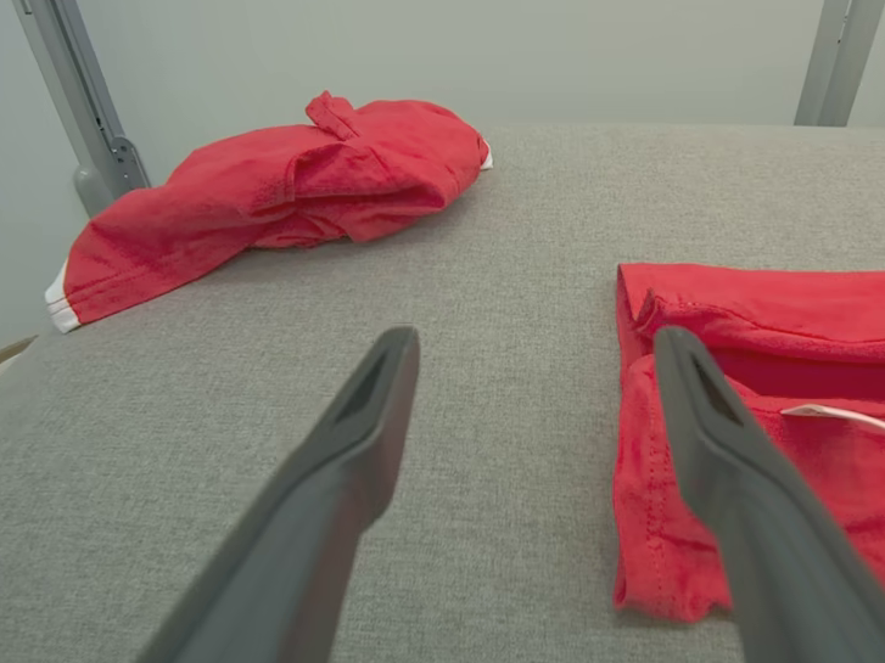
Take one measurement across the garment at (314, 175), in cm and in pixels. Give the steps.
True size ≈ 23.4 cm
Endpoints: (71, 248), (473, 129)
Size in pixels = √((473 - 71)² + (248 - 129)²) = 419 px
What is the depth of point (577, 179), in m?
0.407
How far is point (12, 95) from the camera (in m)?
0.648
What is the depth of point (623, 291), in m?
0.286
